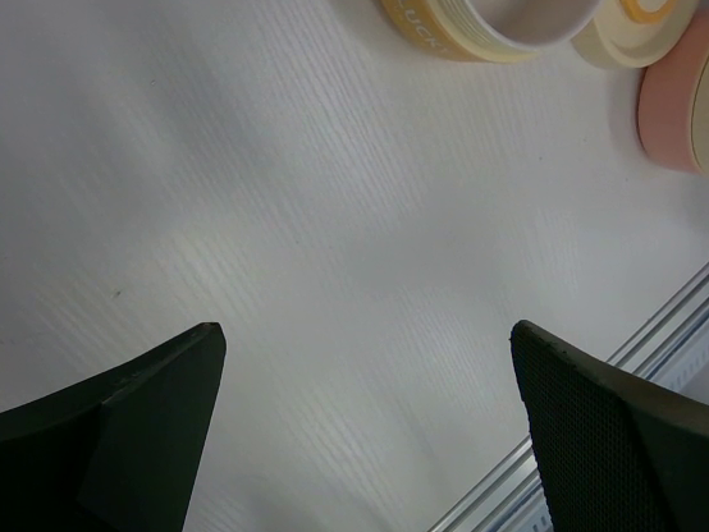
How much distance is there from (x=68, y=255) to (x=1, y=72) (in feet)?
0.234

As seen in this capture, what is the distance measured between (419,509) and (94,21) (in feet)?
1.203

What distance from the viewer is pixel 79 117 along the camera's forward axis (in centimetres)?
19.5

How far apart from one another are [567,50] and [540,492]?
37.7 centimetres

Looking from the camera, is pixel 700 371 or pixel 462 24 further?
pixel 700 371

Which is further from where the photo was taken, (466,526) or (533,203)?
(466,526)

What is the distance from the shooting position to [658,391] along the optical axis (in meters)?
0.090

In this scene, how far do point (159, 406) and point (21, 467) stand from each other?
0.133 ft

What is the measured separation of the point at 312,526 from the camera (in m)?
0.325

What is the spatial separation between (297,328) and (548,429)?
0.571ft

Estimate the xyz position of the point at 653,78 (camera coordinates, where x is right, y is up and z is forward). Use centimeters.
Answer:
(21.2, 13.3, 35.0)

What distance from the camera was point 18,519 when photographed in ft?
0.214

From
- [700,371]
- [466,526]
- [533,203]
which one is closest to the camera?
[533,203]

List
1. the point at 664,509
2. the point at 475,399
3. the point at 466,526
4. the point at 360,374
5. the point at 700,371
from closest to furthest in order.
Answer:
the point at 664,509 < the point at 360,374 < the point at 475,399 < the point at 466,526 < the point at 700,371

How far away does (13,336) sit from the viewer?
8.11 inches

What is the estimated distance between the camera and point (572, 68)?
31.8 cm

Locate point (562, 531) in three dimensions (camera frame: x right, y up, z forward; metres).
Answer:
(0.046, -0.059, 0.110)

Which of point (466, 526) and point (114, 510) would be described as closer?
point (114, 510)

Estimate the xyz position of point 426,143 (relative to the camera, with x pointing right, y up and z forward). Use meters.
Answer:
(0.041, 0.068, 0.280)

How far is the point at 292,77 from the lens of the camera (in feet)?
0.760

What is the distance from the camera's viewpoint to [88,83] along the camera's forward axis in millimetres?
194

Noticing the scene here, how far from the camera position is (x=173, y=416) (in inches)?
4.44
